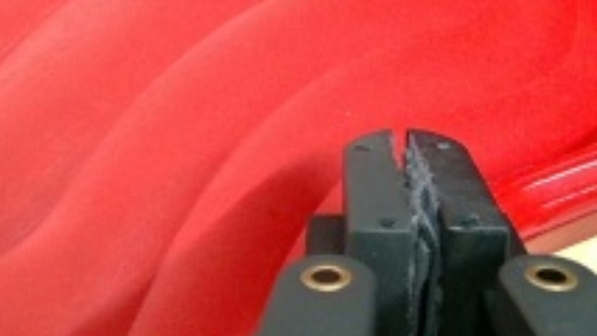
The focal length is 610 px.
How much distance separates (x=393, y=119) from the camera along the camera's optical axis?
0.496 feet

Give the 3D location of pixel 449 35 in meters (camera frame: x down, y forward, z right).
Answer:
(-0.038, 0.169, 0.043)

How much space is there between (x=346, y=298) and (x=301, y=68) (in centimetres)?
9.2

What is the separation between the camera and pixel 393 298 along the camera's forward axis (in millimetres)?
78

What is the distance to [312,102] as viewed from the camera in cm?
14.9

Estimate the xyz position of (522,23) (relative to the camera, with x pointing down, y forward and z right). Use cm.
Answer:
(-4.3, 17.7, 6.7)

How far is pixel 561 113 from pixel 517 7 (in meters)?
0.038

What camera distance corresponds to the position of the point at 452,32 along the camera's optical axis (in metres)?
0.170

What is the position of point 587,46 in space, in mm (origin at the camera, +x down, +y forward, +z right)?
(-37, 177, 87)

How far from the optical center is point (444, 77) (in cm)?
16.1

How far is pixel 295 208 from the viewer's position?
13.6 cm

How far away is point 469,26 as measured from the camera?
0.172 m

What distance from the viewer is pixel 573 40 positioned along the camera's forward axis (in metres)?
0.177

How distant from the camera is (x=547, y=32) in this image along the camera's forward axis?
178mm
